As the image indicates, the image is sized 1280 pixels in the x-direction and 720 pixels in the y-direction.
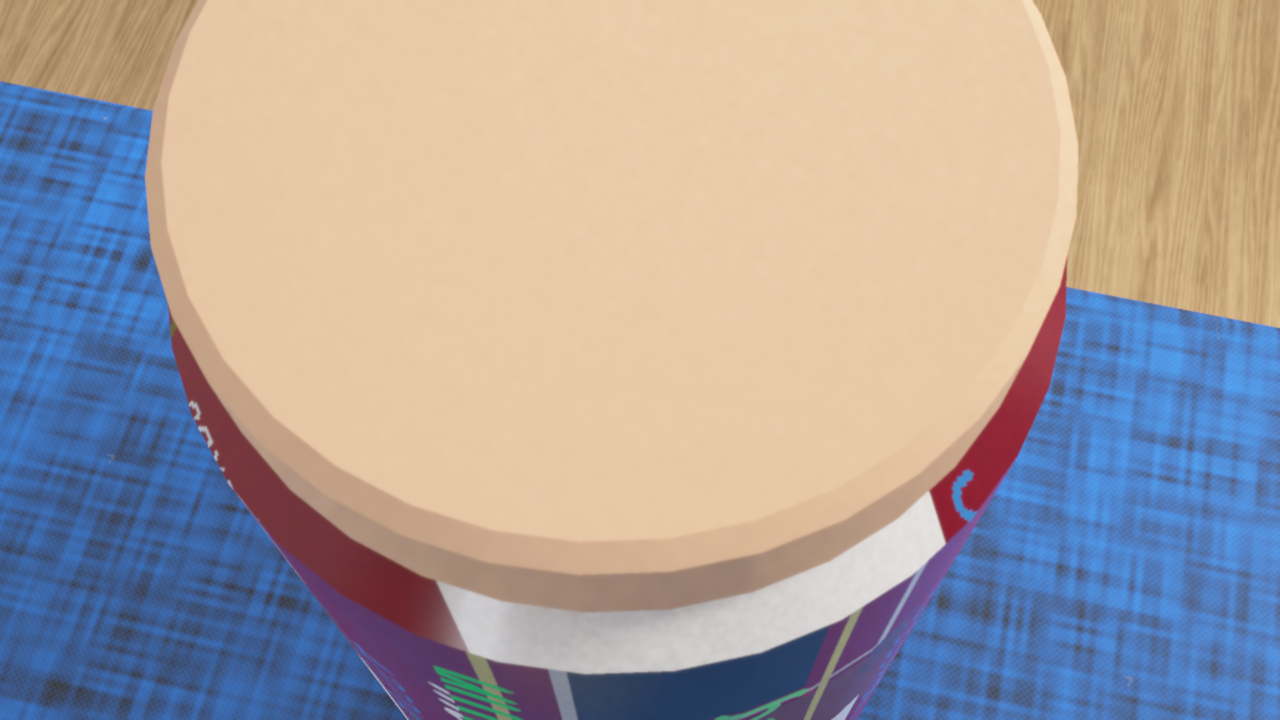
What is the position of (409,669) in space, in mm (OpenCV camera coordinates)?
(-23, 32, 153)

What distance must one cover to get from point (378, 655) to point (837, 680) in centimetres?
4.9

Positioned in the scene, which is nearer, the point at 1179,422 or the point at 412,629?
the point at 412,629

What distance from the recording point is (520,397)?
4.69 inches

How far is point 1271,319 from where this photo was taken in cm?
118.0

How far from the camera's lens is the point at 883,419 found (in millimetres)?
118

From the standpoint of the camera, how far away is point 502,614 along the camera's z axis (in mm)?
129

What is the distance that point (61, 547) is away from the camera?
0.273 metres

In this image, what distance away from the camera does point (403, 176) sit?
128mm

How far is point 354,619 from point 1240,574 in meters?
0.185

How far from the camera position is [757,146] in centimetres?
12.9

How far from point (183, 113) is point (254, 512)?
3.6 centimetres

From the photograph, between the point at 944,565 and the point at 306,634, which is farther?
the point at 306,634

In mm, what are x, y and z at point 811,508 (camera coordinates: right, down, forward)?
(13, 11, 116)

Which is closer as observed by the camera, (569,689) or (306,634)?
(569,689)

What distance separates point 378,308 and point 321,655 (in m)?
0.157

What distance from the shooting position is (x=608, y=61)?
5.22 inches

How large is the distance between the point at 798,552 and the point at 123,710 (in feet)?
0.591

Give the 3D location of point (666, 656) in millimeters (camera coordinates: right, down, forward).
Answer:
(2, 26, 130)

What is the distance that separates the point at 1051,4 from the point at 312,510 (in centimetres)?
128.0

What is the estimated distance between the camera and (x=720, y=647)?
0.130 m
